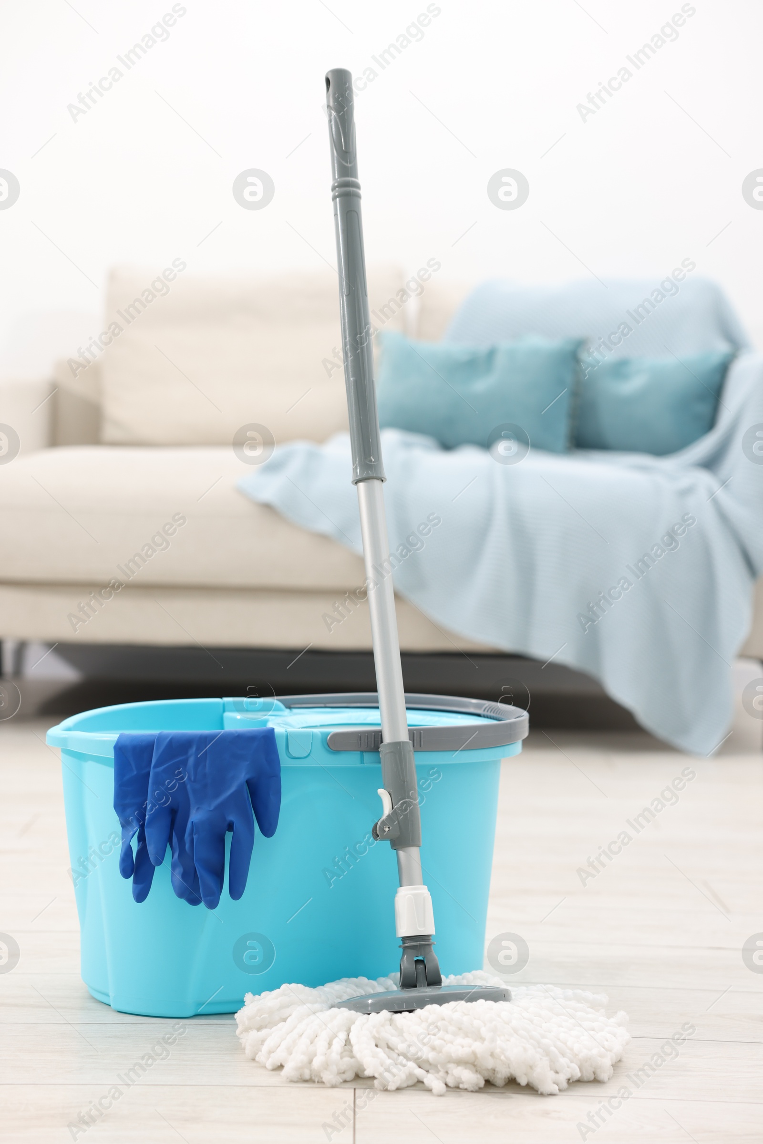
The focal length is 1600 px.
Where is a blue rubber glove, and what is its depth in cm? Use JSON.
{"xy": [214, 806], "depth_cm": 149.3}
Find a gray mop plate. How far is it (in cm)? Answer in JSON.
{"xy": [423, 996], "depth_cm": 145.1}
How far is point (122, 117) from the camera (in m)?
4.207
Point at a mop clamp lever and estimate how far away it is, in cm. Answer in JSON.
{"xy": [398, 798], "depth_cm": 148.7}
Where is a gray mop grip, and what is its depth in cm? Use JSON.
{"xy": [354, 280], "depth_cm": 158.9}
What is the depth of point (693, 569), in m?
2.876
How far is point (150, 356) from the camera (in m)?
3.836
